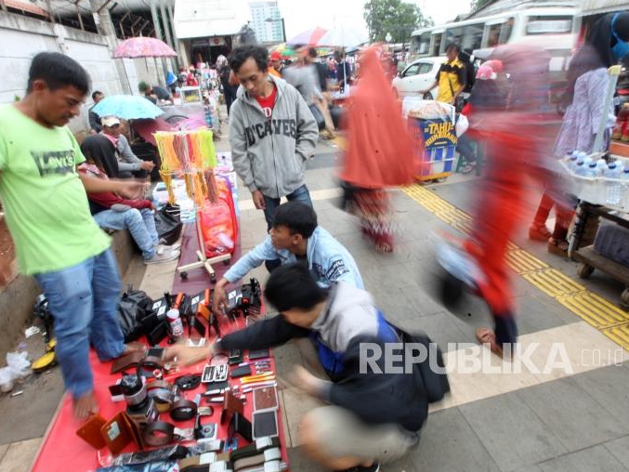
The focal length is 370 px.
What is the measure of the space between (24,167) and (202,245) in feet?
7.56

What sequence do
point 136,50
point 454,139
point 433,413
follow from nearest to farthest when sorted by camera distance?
point 433,413 < point 454,139 < point 136,50

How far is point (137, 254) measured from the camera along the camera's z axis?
4.41 metres

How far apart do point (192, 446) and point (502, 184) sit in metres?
2.19

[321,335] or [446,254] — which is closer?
[321,335]

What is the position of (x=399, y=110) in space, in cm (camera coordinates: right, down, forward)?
(70, -104, 305)

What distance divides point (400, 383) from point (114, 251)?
3.42 meters

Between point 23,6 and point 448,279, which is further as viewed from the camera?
point 23,6

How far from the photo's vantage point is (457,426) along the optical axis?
2.13 metres

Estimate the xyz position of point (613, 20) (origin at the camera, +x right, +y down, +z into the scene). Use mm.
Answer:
(2644, -1905, 3310)

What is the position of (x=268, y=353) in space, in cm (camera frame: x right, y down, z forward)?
(-34, 88, 274)

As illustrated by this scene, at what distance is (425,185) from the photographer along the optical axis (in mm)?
5854

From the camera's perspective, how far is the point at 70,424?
229cm

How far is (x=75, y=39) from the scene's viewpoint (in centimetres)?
913

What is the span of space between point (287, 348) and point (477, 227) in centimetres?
161

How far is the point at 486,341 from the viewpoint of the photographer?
267 cm

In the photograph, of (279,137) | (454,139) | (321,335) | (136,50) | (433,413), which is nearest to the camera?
(321,335)

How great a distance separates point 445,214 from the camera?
16.0ft

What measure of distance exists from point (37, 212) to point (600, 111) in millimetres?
4547

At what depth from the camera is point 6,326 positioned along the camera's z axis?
285 centimetres

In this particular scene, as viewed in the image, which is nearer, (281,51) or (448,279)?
(448,279)

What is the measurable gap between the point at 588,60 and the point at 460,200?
2121mm

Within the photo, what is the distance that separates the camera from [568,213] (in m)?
3.55
